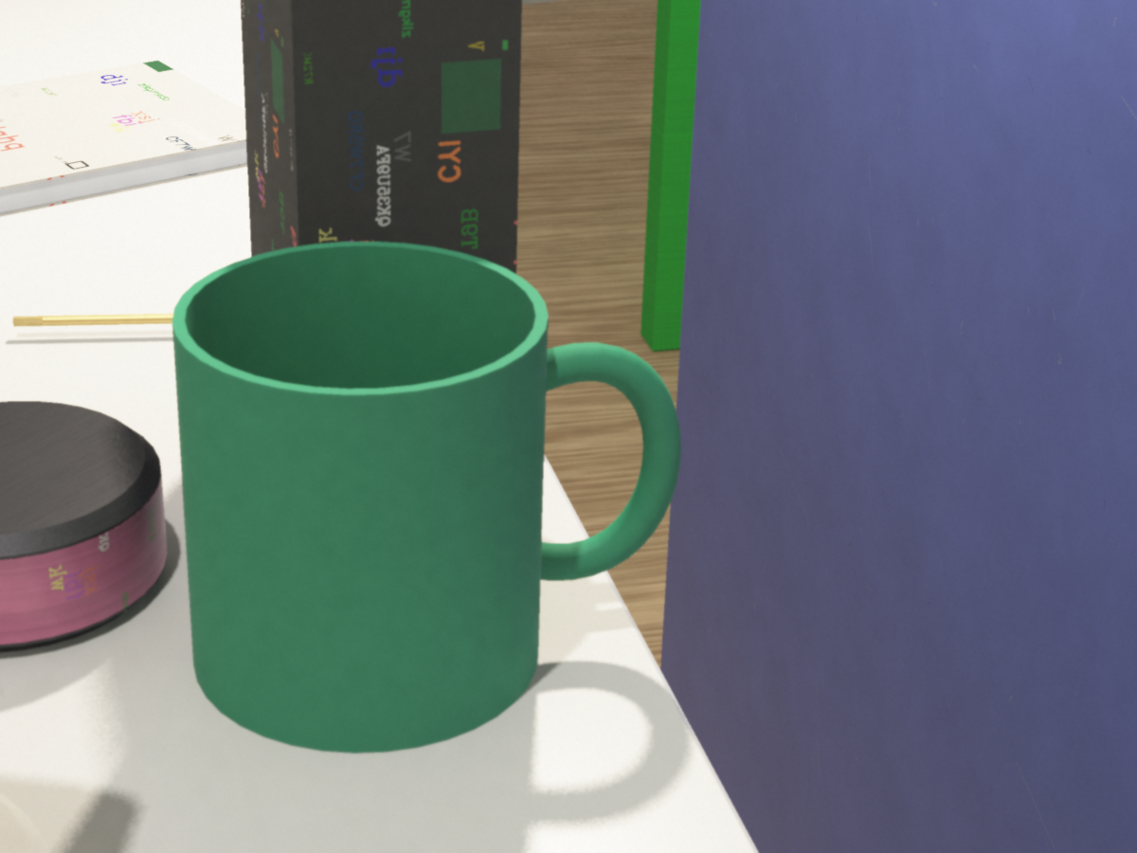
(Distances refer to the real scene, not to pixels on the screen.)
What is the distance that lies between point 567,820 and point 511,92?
0.200m

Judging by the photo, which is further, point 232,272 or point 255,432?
point 232,272

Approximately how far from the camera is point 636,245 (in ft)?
8.570

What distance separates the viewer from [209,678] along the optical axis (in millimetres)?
518

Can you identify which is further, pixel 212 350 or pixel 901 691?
pixel 901 691

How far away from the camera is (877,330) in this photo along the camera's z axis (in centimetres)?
108.2

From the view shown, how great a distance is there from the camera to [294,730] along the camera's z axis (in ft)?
1.654

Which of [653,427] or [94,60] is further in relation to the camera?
[94,60]

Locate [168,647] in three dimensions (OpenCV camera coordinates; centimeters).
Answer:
(-10.5, 5.8, 54.3)

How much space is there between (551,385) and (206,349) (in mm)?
87

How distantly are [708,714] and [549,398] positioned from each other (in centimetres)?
82.3

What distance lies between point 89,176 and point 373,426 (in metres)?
0.403

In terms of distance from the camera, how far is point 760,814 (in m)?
1.344

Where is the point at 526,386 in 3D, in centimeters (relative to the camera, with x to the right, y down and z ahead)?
(-1.0, -0.9, 48.7)

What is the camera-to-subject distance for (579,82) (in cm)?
319.4

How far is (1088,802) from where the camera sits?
2.964ft

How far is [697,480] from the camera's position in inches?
55.48
